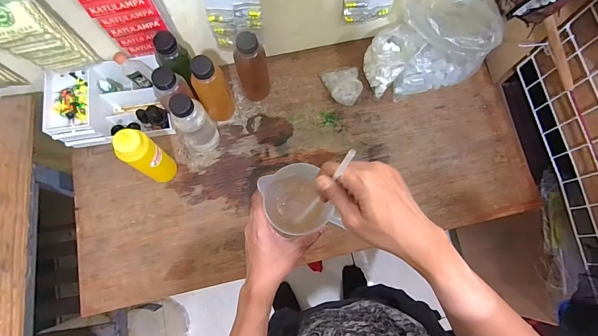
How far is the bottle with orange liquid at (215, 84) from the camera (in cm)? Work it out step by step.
Endpoints: (195, 55), (227, 120)
True size ≈ 14.5 cm
Size in the image = sqrt((227 - 195)^2 + (120 - 55)^2) = 72 px
Focal length ≈ 340 px
Distance = focal length * true size / size in the image = 340 * 14.5 / 72 = 68.5 cm
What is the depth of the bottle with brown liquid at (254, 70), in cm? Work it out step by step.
Endpoints: (243, 31), (260, 100)
True size ≈ 14.9 cm
Size in the image = sqrt((260 - 243)^2 + (100 - 31)^2) = 71 px
Distance = focal length * true size / size in the image = 340 * 14.9 / 71 = 71.4 cm
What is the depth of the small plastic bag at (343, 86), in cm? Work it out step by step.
Endpoints: (323, 83), (362, 84)
True size ≈ 9.2 cm
Size in the image = sqrt((362 - 323)^2 + (84 - 83)^2) = 39 px
Distance = focal length * true size / size in the image = 340 * 9.2 / 39 = 80.2 cm
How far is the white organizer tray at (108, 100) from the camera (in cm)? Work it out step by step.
Endpoints: (43, 104), (160, 104)
True size ≈ 25.4 cm
Size in the image = 160 - 43 = 117 px
Distance = focal length * true size / size in the image = 340 * 25.4 / 117 = 73.8 cm
